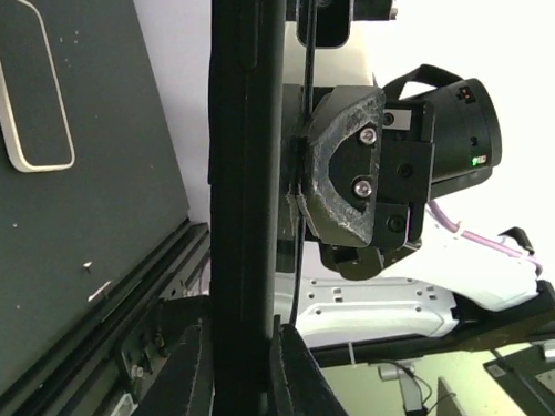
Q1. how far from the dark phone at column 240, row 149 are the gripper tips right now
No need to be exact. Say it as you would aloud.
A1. two inches

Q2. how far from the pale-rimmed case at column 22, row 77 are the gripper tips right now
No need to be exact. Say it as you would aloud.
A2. fourteen inches

